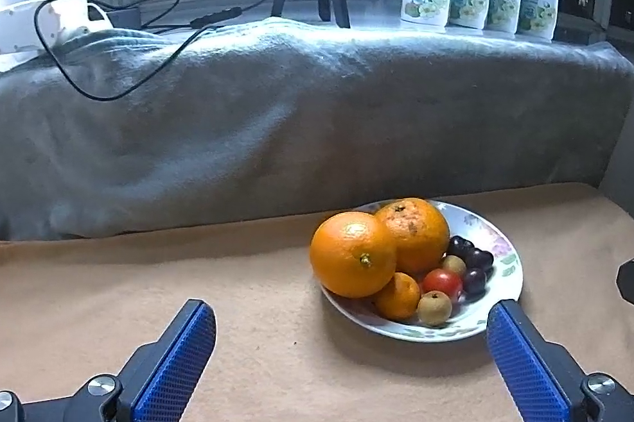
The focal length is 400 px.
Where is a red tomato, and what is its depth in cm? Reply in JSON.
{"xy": [446, 281], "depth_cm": 30.6}
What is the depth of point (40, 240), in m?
0.321
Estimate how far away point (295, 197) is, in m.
0.370
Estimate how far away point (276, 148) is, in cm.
33.8
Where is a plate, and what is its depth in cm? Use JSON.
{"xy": [467, 322], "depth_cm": 28.0}
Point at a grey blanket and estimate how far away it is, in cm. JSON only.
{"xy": [271, 117], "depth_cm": 32.7}
